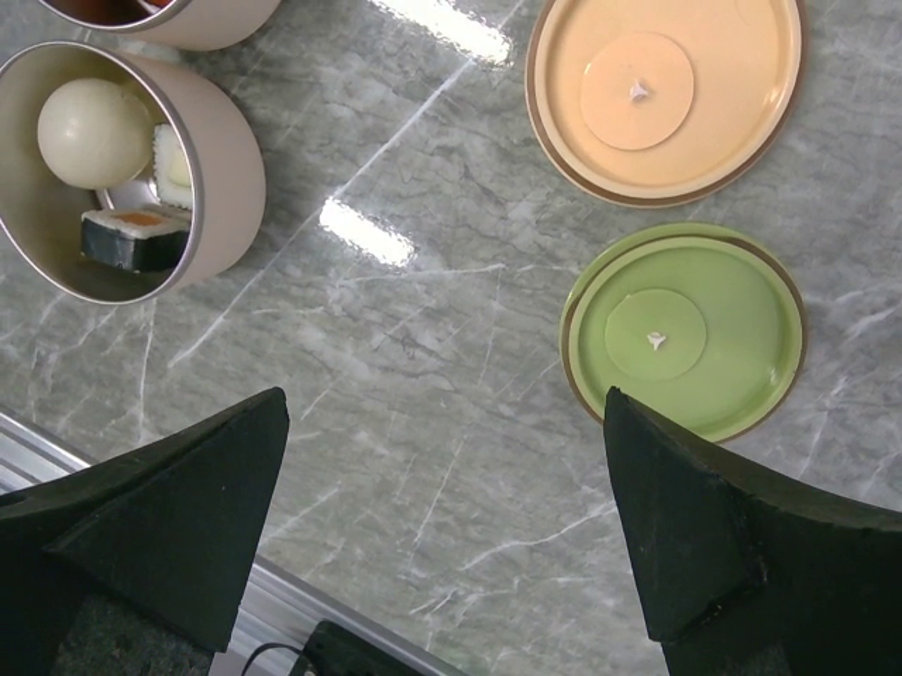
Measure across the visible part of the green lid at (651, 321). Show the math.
True size ≈ 10.9 cm
Edge pixels: (567, 305), (803, 350)
Size in pixels = √((803 − 567)² + (350 − 305)²) = 240 px
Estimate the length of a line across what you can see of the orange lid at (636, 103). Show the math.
True size ≈ 10.9 cm
Edge pixels: (527, 103), (791, 103)
Size in pixels = 791 − 527 = 264 px
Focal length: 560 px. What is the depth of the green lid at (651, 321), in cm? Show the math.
Depth = focal length × true size / size in pixels = 560 × 10.9 / 240 = 25.4 cm
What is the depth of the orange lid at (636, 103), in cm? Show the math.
Depth = focal length × true size / size in pixels = 560 × 10.9 / 264 = 23.1 cm
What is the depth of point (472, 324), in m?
0.298
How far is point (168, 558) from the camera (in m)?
0.091
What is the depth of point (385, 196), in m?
0.286
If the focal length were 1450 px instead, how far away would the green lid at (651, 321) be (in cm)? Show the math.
Depth = focal length × true size / size in pixels = 1450 × 10.9 / 240 = 65.9 cm
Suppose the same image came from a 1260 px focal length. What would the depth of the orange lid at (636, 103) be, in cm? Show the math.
Depth = focal length × true size / size in pixels = 1260 × 10.9 / 264 = 52.0 cm
